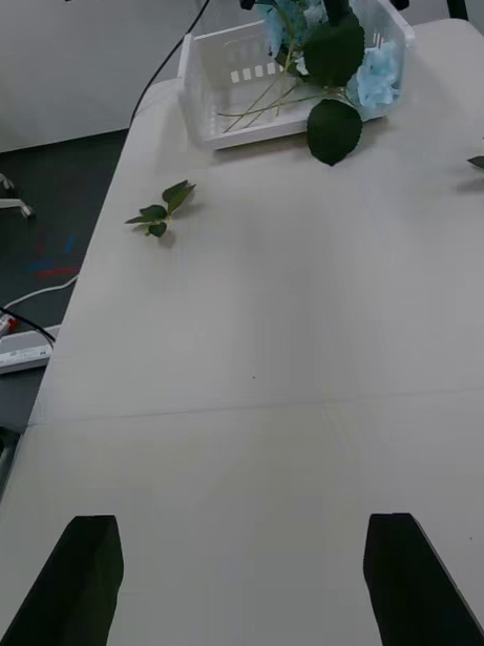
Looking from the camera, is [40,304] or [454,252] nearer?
[454,252]

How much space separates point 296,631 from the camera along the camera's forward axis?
0.979 feet

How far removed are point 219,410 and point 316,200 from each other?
0.348 metres

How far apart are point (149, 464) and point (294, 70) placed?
2.566 feet

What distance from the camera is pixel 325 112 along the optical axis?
0.629 metres

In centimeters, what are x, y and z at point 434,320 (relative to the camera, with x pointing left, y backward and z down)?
(-20.2, -43.8, -0.2)

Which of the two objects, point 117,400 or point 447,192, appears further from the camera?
point 447,192

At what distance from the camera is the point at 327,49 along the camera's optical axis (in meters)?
0.585

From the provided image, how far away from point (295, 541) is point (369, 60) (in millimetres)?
625

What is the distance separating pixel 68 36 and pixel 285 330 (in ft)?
7.962

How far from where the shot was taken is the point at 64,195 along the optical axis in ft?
7.252

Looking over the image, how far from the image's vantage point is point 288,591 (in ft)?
1.032

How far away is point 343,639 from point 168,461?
0.653 ft

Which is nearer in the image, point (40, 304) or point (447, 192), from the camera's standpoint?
point (447, 192)

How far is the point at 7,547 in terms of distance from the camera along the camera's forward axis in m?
0.374

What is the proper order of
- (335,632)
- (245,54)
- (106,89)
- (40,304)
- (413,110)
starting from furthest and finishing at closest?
(106,89) > (40,304) > (245,54) > (413,110) > (335,632)

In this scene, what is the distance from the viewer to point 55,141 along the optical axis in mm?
2570

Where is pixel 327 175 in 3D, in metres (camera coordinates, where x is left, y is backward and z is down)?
(-0.130, -0.632, -0.225)

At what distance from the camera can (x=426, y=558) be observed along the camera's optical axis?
10.1 cm

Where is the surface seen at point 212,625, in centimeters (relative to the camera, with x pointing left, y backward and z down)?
(2.2, -30.9, 22.9)

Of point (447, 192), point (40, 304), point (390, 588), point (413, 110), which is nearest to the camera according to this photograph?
point (390, 588)

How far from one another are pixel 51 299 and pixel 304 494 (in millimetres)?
1633

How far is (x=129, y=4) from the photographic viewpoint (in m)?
1.994
